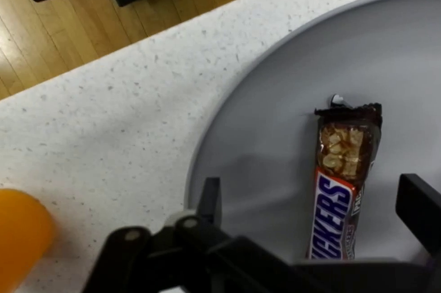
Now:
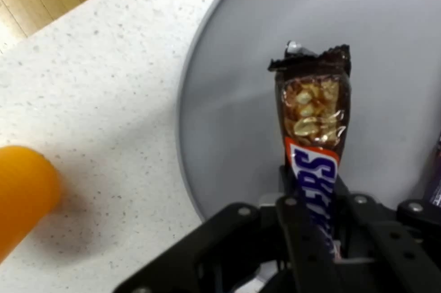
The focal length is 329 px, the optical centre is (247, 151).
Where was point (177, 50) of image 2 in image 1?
[192, 112]
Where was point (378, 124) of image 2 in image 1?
[385, 199]
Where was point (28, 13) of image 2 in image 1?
[12, 8]
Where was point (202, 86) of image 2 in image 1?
[216, 152]
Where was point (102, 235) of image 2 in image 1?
hidden
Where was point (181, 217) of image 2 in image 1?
hidden
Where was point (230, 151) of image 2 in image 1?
[237, 213]
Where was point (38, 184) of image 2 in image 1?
[32, 235]
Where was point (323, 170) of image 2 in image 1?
moved
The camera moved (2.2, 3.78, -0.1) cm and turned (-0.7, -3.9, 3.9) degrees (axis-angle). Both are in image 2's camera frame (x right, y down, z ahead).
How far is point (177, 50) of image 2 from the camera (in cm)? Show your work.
Match in image 1: (192, 112)
Lens distortion: small
Without the rotation = (192, 112) rotated by (0.7, 3.9, -3.9) degrees = (212, 111)
Parallax in y = 111 − 50 = 61 px
Pixels from centre = 111 − 151 = -40 px
Depth = (focal length × move down − pixels from centre × move ahead) / parallax = (329 × 3.78 − (-40) × (-0.1)) / 61 = (1243.62 − 4) / 61 = 1239.62 / 61 = 20.3 cm
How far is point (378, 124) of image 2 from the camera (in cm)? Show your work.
Match in image 1: (385, 199)
Lens distortion: small
Without the rotation = (385, 199) rotated by (0.7, 3.9, -3.9) degrees = (415, 186)
Parallax in y = 186 − 124 = 62 px
Pixels from centre = 186 − 151 = 35 px
Depth = (focal length × move down − pixels from centre × move ahead) / parallax = (329 × 3.78 − 35 × (-0.1)) / 62 = (1243.62 − (-3.5)) / 62 = 1247.12 / 62 = 20.1 cm
